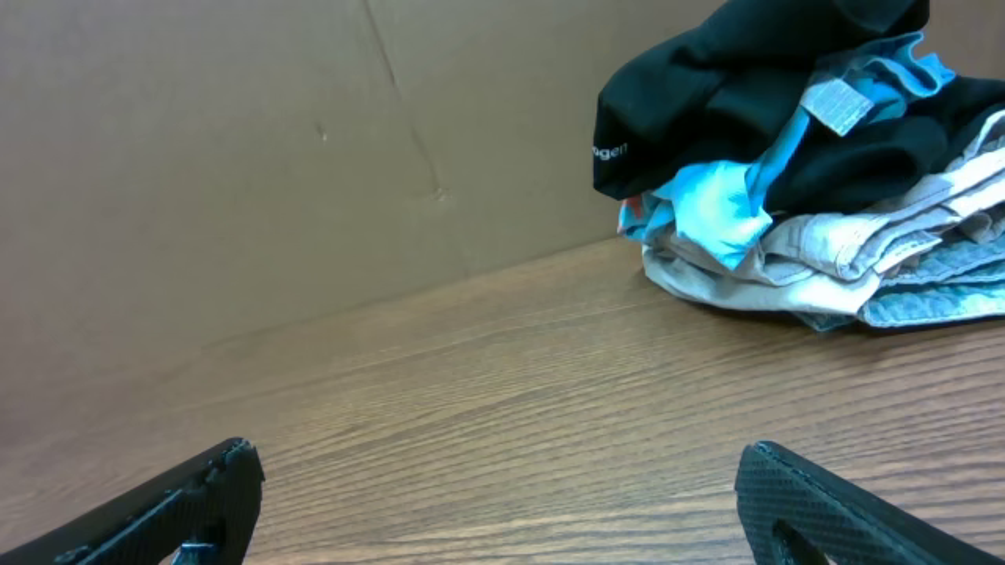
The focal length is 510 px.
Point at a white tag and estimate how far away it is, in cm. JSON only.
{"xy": [839, 107], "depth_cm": 34.8}
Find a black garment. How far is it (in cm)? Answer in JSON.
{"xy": [696, 104], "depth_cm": 35.5}
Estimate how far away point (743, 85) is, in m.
0.350
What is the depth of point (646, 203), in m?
0.453
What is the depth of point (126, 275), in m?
0.677
